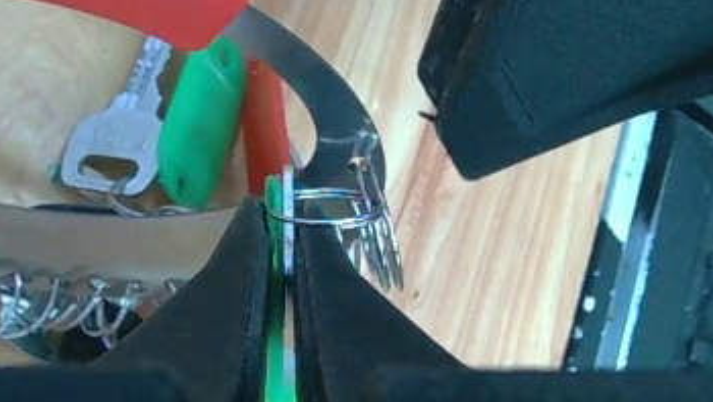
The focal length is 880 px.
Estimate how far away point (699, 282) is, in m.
0.29
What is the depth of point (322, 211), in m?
0.14
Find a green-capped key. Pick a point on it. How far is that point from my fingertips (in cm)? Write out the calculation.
Where the fingertips would meet: at (284, 211), depth ≈ 14.9 cm
Green-capped key: at (198, 131), depth ≈ 20.5 cm
Ahead = object depth − fingertip depth = 20.5 − 14.9 = 5.6 cm
Right of the fingertips ≈ -2.0 cm
Down from the fingertips ≈ -1.1 cm
Total distance = √(ahead² + right² + down²) = √(5.6² + (-2.0)² + (-1.1)²) = 6.0 cm
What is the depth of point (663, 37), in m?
0.13
